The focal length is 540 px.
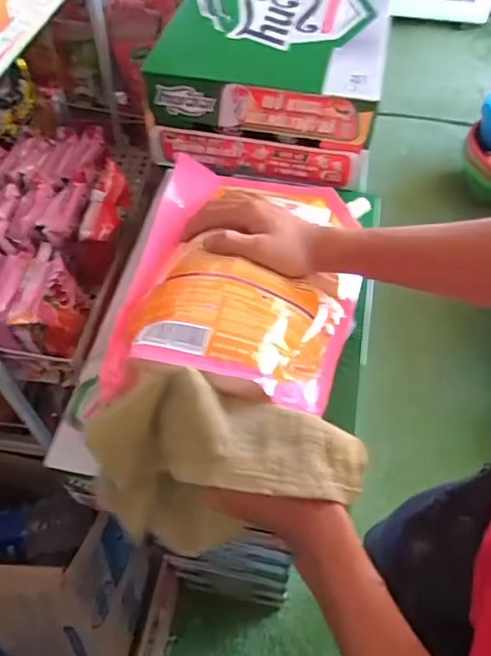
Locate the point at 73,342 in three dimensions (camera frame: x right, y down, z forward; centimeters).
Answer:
(-20.8, 1.7, 64.8)

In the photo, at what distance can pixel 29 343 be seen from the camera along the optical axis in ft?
1.961

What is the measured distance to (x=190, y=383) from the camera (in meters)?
0.373

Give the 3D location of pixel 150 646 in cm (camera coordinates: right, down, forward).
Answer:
(-17.7, 59.4, 99.3)

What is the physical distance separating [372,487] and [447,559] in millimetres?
1062

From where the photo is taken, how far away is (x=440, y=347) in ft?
4.962

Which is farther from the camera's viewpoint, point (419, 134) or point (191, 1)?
point (419, 134)

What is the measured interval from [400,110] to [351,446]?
7.497 feet

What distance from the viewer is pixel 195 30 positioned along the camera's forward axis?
67.5cm

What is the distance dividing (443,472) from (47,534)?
1.068 metres

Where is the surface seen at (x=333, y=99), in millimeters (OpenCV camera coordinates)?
(95, -247, 584)

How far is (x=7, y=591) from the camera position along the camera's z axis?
685 millimetres

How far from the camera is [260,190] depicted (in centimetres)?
65.4

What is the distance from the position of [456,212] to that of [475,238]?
1600 mm

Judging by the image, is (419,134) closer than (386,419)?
No

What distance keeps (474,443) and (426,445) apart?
5.05 inches

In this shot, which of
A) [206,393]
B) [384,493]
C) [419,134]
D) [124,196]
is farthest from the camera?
[419,134]

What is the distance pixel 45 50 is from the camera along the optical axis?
31.93 inches

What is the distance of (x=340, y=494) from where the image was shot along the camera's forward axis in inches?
14.90

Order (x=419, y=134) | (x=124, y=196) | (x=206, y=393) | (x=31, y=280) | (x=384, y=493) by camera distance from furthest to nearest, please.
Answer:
(x=419, y=134) > (x=384, y=493) > (x=124, y=196) > (x=31, y=280) > (x=206, y=393)

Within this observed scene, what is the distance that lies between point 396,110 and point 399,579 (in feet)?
7.518

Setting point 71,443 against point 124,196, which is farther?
point 124,196

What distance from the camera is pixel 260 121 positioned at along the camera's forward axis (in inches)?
24.54
